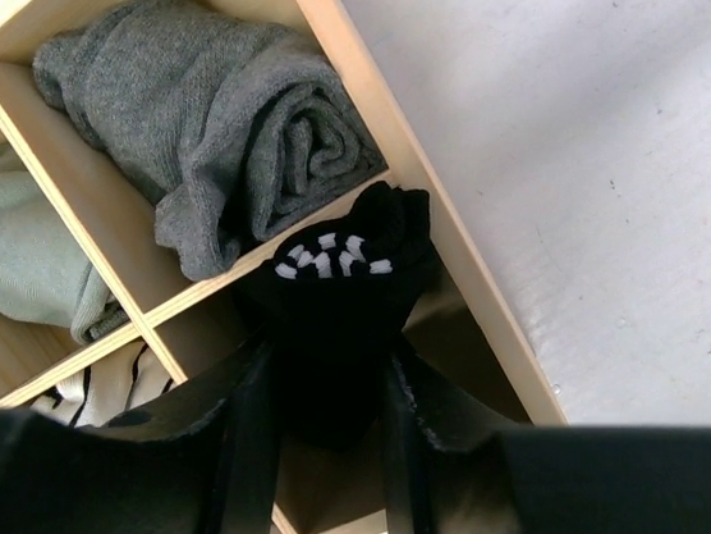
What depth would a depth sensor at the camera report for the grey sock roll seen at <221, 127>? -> Around 3.8 in.
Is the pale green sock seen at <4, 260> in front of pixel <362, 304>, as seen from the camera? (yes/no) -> No
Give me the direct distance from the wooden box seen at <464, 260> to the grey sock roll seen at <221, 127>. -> Roughly 2.3 in.
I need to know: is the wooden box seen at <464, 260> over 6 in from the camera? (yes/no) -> No
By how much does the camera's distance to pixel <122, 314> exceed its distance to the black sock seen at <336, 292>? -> My estimate is 1.9 in.
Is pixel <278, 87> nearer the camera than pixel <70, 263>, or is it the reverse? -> Pixel <278, 87>, by the look of it.
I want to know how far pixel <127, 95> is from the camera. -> 4.9 in or so.
